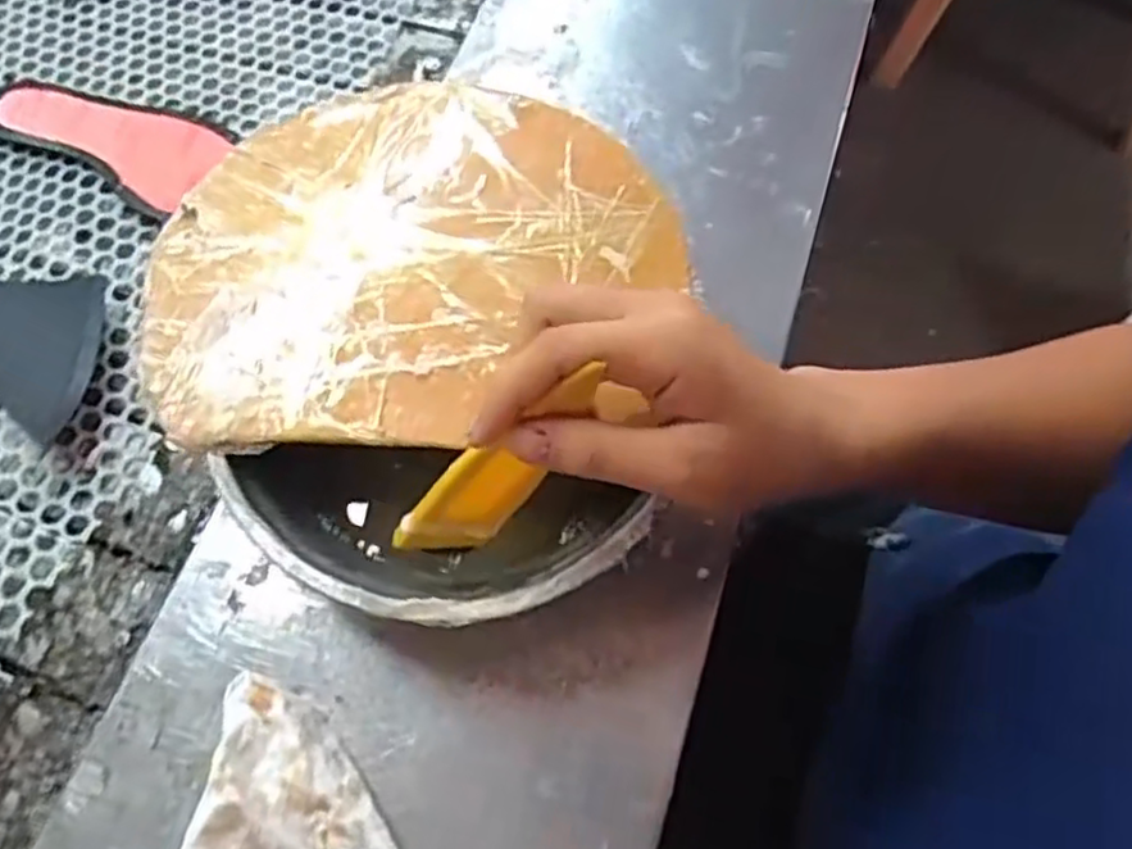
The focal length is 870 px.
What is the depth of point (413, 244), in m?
0.400
